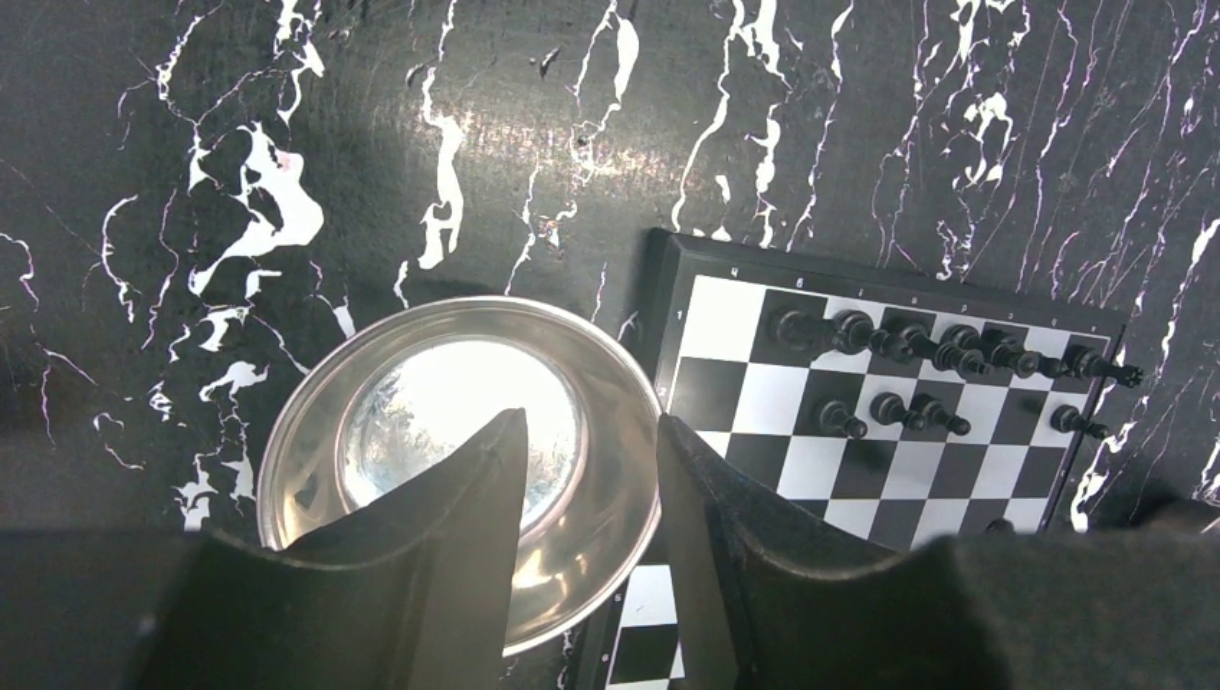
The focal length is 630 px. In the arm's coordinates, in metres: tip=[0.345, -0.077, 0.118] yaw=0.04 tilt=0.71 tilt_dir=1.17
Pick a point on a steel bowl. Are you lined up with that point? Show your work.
Steel bowl: at (468, 358)
Where the gripper would land if it went straight down: (511, 342)
Offset right in the image ≈ -0.014 m
Offset up in the image ≈ -0.007 m
Image right, in the arm's axes = (cos(yaw), sin(yaw)) = (cos(0.04), sin(0.04)) = (0.999, 0.040)
Image up, in the arm's axes = (-sin(yaw), cos(yaw)) = (-0.040, 0.999)
Move = offset right × image right + offset up × image up = -0.014 × (0.999, 0.040) + (-0.007) × (-0.040, 0.999) = (-0.014, -0.008) m
New position = tip + move = (0.345, -0.077) + (-0.014, -0.008) = (0.331, -0.085) m
Distance to move = √((-0.014)² + (-0.008)²) = 0.016 m
Lined up (within 0.02 m)? 0.016 < 0.02, so yes
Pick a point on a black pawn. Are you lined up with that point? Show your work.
Black pawn: at (1069, 423)
Where the gripper would land if it went straight down: (511, 342)
Offset right in the image ≈ 0.296 m
Offset up in the image ≈ -0.063 m
Image right, in the arm's axes = (cos(yaw), sin(yaw)) = (cos(0.04), sin(0.04)) = (0.999, 0.040)
Image up, in the arm's axes = (-sin(yaw), cos(yaw)) = (-0.040, 0.999)
Move = offset right × image right + offset up × image up = 0.296 × (0.999, 0.040) + (-0.063) × (-0.040, 0.999) = (0.298, -0.051) m
New position = tip + move = (0.345, -0.077) + (0.298, -0.051) = (0.643, -0.128) m
Distance to move = √(0.298² + (-0.051)²) = 0.302 m
Lined up (within 0.02 m)? 0.302 ≥ 0.02, so no
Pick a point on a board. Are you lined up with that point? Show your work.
Board: at (899, 485)
Where the gripper would land if it went straight down: (511, 342)
Offset right in the image ≈ 0.194 m
Offset up in the image ≈ -0.088 m
Image right, in the arm's axes = (cos(yaw), sin(yaw)) = (cos(0.04), sin(0.04)) = (0.999, 0.040)
Image up, in the arm's axes = (-sin(yaw), cos(yaw)) = (-0.040, 0.999)
Move = offset right × image right + offset up × image up = 0.194 × (0.999, 0.040) + (-0.088) × (-0.040, 0.999) = (0.197, -0.080) m
New position = tip + move = (0.345, -0.077) + (0.197, -0.080) = (0.542, -0.157) m
Distance to move = √(0.197² + (-0.080)²) = 0.213 m
Lined up (within 0.02 m)? 0.213 ≥ 0.02, so no
